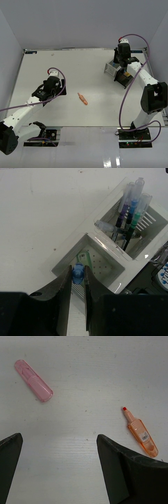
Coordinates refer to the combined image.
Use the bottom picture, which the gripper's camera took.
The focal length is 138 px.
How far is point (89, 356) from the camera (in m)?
0.254
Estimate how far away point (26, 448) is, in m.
0.257
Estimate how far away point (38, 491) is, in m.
0.264
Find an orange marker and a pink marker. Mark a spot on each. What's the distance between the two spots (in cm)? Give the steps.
Orange marker: pixel (140, 434), depth: about 25.8 cm
Pink marker: pixel (33, 380), depth: about 23.8 cm
Offset in the image plane: about 21.8 cm
Depth offset = 25.8 - 23.8 = 2.0 cm
Distance = sqrt(offset in the image plane^2 + depth offset^2) = sqrt(21.8^2 + 2.0^2) = 21.9 cm
